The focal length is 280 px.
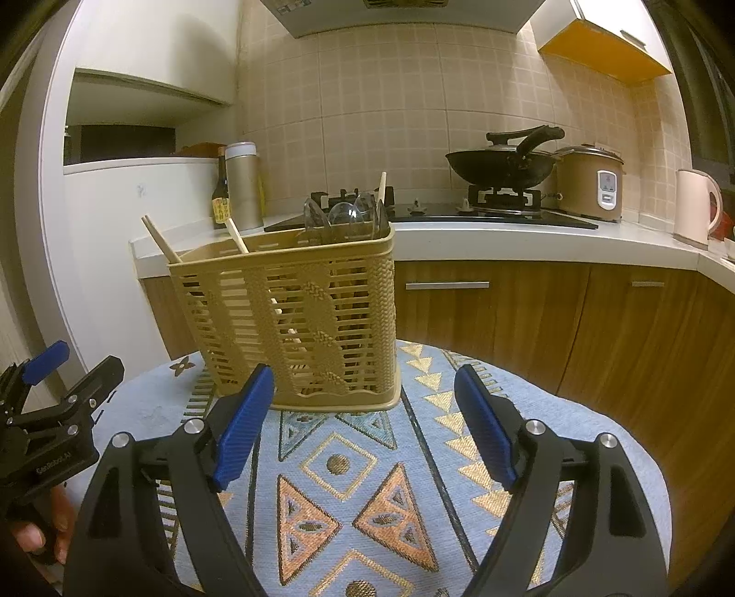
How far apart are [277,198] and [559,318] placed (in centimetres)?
99.9

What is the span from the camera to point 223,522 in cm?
4.3

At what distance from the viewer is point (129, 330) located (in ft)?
1.61

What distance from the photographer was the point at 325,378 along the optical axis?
219 mm

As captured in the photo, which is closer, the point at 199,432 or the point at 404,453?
the point at 199,432

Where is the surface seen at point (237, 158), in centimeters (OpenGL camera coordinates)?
(-26.7, 29.5, -49.5)

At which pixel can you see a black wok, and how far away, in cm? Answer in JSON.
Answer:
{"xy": [500, 162], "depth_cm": 55.0}

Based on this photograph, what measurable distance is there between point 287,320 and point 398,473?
13.6 cm

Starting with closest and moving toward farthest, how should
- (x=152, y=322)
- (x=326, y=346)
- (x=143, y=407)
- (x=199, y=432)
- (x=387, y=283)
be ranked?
1. (x=199, y=432)
2. (x=387, y=283)
3. (x=326, y=346)
4. (x=143, y=407)
5. (x=152, y=322)

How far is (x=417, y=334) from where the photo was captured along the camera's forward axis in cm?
51.0

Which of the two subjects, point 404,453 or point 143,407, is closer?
point 404,453

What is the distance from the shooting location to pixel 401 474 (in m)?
0.17

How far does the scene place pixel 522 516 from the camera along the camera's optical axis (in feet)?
0.13

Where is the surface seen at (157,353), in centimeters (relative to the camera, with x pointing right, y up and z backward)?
(-54.5, -14.3, -58.3)

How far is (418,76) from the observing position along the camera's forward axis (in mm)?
768

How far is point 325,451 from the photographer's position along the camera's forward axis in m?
0.19

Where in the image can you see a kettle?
[695, 206]

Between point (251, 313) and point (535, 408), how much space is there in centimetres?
24.8

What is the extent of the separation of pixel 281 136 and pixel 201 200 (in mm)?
394

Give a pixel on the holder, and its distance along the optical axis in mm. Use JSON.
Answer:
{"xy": [298, 317], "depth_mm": 195}

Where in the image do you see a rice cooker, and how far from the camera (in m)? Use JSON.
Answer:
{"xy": [590, 182], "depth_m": 0.610}
